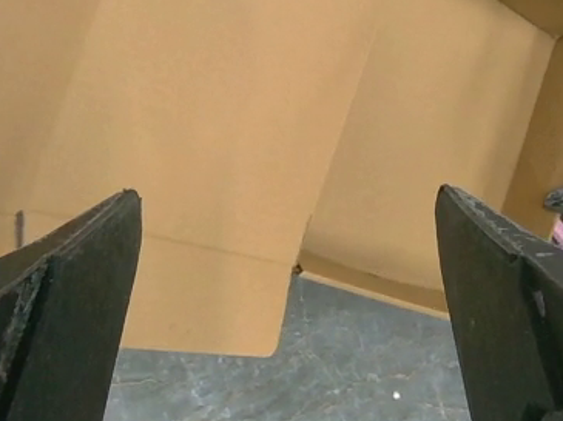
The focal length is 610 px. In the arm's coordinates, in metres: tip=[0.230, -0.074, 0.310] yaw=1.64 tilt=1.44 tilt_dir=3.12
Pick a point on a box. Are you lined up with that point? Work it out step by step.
Box: at (164, 37)
Where the gripper would land, going straight down: (10, 365)
Error right in the picture ≈ 0.006 m
Error up in the picture ≈ 0.135 m
Picture right, in the arm's axes = (cos(yaw), sin(yaw)) = (cos(1.64), sin(1.64)) = (-0.069, 0.998)
Picture up, in the arm's axes = (-sin(yaw), cos(yaw)) = (-0.998, -0.069)
Move = error right × picture right + error up × picture up = 0.006 × (-0.069, 0.998) + 0.135 × (-0.998, -0.069) = (-0.135, -0.003) m
New position = tip + move = (0.230, -0.074) + (-0.135, -0.003) = (0.095, -0.077) m
Distance to move = √((-0.135)² + (-0.003)²) = 0.135 m
Lined up (within 0.02 m)? 0.135 ≥ 0.02, so no
